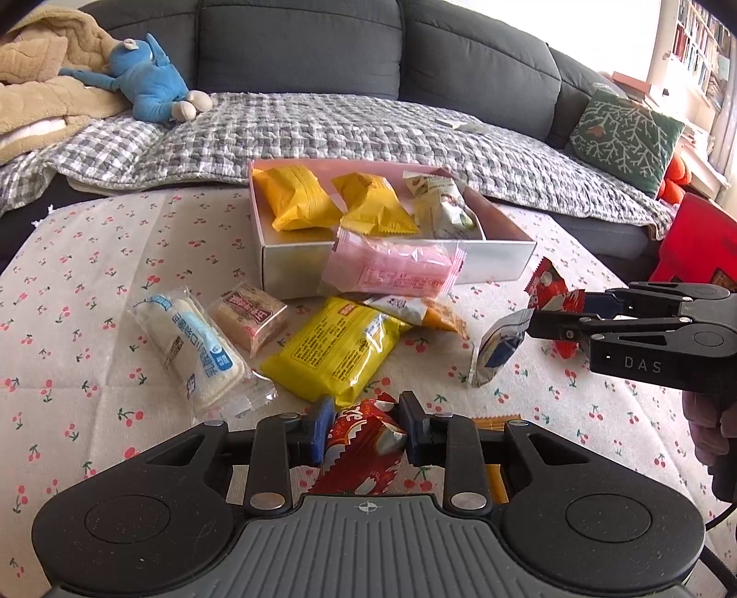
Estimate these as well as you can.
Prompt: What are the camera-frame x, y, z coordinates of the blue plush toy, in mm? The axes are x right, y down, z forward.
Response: [-420, -447, 488]

